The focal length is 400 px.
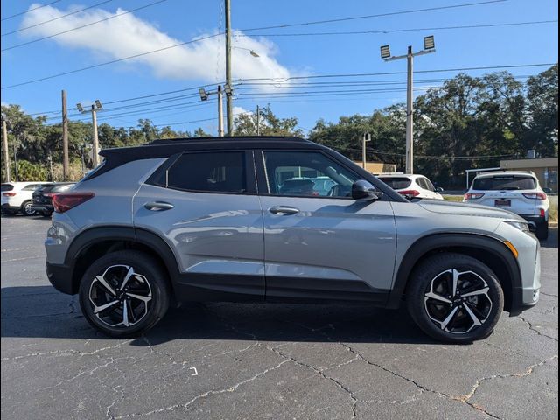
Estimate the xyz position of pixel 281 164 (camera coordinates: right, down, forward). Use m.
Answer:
(0.01, -0.44, 3.83)

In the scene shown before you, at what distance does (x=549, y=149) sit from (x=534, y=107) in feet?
21.5

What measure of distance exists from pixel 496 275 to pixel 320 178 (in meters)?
1.84

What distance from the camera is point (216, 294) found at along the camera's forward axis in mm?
3676

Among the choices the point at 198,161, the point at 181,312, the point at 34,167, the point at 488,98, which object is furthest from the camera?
the point at 488,98

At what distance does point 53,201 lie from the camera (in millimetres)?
3875

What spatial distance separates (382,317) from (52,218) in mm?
3507

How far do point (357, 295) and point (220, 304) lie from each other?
6.37 feet

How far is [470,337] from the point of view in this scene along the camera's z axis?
3600mm

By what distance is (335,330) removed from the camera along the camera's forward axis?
3990 millimetres

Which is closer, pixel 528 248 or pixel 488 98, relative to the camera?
pixel 528 248

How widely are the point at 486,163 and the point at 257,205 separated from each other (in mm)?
64708

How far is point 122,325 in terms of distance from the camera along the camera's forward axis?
3.74 meters

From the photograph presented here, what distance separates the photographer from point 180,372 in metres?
3.14

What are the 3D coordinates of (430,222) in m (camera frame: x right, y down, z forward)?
(1.31, 0.11, 3.51)

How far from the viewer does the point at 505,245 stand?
11.6ft

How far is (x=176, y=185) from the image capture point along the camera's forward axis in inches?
149

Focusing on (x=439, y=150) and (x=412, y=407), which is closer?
(x=412, y=407)

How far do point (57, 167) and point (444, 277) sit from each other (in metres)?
61.3

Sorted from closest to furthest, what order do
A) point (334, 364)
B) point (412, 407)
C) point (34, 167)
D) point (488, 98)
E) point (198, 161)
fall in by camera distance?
point (412, 407), point (334, 364), point (198, 161), point (34, 167), point (488, 98)

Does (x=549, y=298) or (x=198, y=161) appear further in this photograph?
(x=549, y=298)

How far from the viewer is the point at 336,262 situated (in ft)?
11.6

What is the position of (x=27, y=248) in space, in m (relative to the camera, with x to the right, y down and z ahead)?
(-5.88, 0.89, 9.43)
